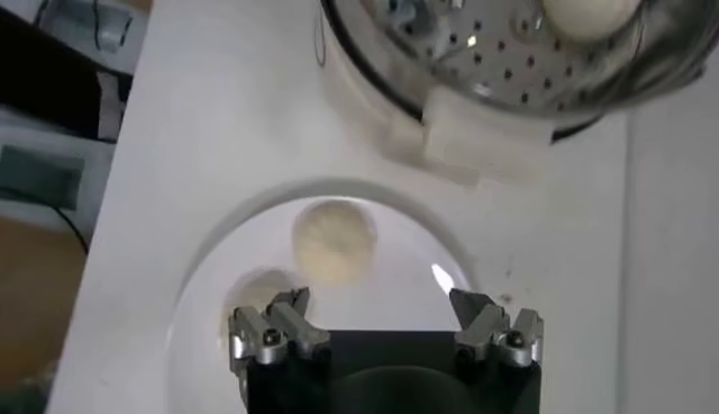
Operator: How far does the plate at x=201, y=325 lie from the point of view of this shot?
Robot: 0.351 meters
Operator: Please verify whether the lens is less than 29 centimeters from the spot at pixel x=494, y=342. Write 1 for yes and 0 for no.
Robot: 1
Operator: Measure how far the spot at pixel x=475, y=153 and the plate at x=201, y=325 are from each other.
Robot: 0.295 meters
